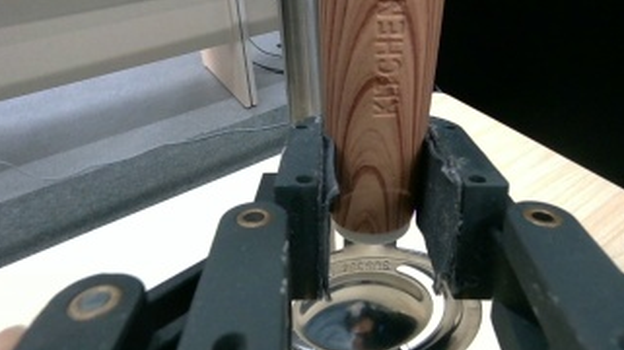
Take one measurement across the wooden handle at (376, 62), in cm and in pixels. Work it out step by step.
Actual span ≈ 2.4 cm
Edges: (321, 62), (436, 62)
Span in the image = 436 - 321 = 115 px
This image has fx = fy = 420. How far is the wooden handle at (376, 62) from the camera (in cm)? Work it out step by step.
Depth = focal length · actual span / span in the image = 420 · 2.4 / 115 = 8.8 cm
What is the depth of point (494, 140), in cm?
59.4
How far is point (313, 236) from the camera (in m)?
0.08
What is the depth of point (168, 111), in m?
1.85
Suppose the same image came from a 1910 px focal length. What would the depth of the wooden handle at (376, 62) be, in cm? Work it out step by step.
Depth = focal length · actual span / span in the image = 1910 · 2.4 / 115 = 39.9 cm
